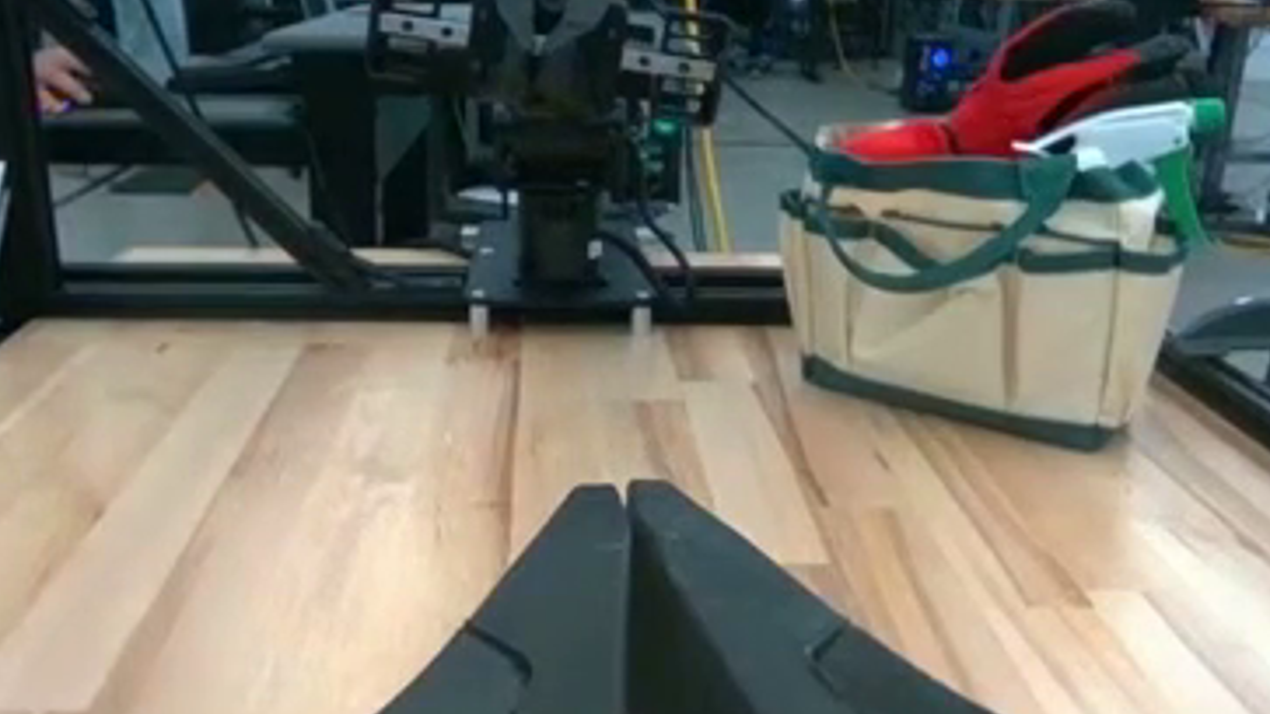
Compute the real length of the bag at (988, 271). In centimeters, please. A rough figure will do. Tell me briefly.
The longest visible dimension of the bag at (988, 271) is 19 centimeters.
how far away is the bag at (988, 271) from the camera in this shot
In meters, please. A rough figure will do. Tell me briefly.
From the lens, the bag at (988, 271) is about 0.56 meters away.
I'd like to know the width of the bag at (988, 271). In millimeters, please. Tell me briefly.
The breadth of the bag at (988, 271) is about 135 millimeters.
